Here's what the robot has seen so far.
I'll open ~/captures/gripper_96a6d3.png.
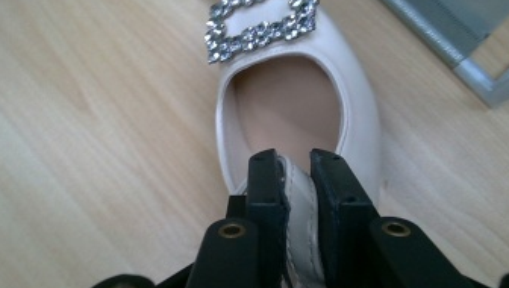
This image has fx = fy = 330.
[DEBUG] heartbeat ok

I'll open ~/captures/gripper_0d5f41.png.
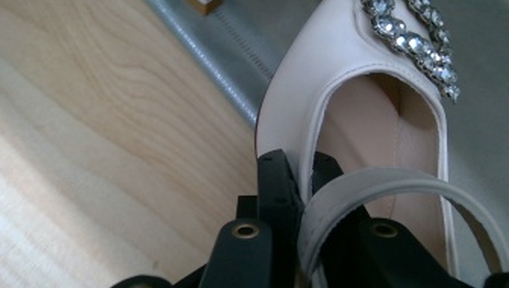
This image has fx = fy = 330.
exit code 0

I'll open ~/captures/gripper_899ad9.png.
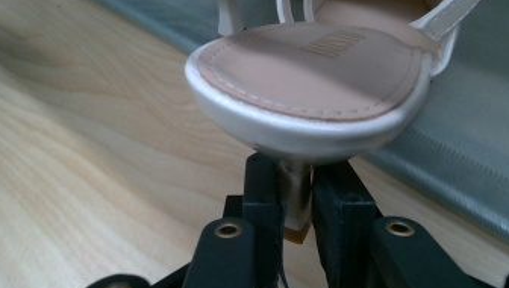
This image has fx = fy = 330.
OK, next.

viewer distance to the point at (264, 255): 7.2 centimeters.
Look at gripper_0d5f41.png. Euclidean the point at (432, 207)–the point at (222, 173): 9.1 centimeters.
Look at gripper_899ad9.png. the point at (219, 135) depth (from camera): 18.6 centimeters.
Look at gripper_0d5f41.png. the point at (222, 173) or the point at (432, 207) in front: The point at (432, 207).
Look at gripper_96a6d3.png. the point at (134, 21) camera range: 21.2 centimeters.
